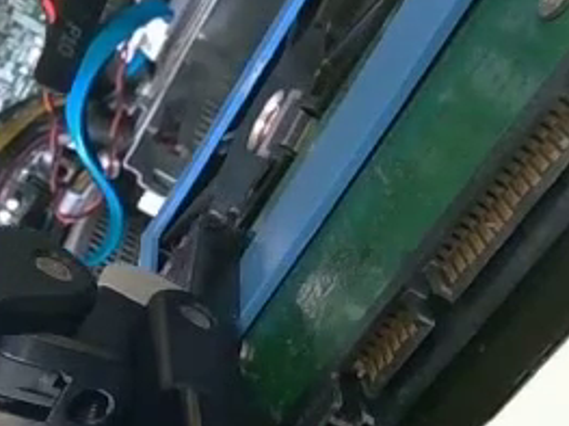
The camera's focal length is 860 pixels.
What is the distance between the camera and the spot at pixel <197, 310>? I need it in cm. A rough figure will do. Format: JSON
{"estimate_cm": 12}
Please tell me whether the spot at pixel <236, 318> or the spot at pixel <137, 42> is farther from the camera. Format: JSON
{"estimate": "spot at pixel <137, 42>"}
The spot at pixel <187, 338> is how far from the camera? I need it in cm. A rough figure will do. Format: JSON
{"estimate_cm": 11}
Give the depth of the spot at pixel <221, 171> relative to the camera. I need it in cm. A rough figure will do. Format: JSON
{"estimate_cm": 18}
